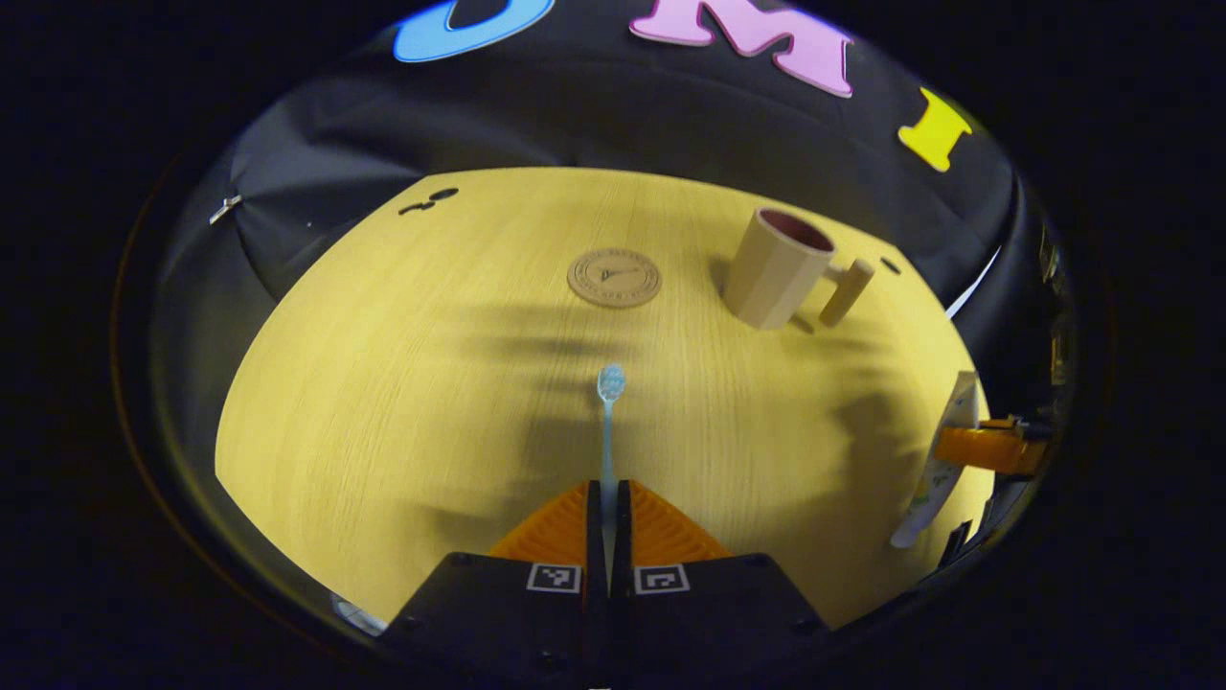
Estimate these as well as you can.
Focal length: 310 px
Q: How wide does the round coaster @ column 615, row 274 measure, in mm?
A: Around 88mm across.
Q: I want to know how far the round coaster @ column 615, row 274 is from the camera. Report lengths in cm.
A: About 29.1cm.
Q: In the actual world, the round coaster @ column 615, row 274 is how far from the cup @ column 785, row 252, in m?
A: Around 0.163m.
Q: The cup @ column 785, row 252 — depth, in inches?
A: That's 7.1in.
